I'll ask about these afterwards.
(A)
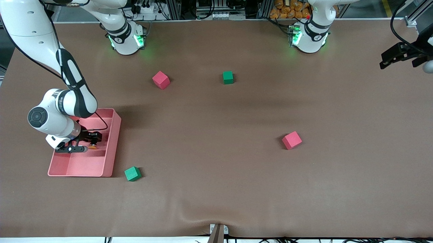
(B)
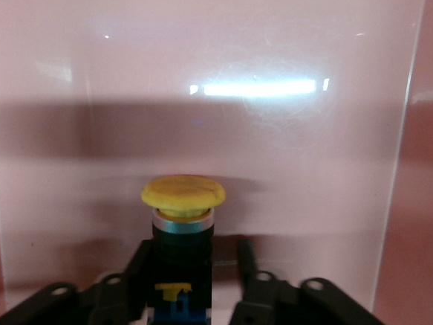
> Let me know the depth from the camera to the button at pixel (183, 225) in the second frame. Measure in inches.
About 5.0 inches
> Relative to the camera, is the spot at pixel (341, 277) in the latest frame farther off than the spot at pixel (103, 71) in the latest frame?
Yes
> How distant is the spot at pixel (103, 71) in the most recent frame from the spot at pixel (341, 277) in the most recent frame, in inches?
About 6.9 inches
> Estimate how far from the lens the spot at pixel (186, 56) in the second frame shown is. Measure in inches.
About 5.7 inches
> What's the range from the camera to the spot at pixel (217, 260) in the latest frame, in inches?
About 6.5 inches
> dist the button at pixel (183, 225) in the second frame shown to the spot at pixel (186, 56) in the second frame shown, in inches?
About 3.3 inches
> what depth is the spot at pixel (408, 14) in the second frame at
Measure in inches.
About 5.7 inches
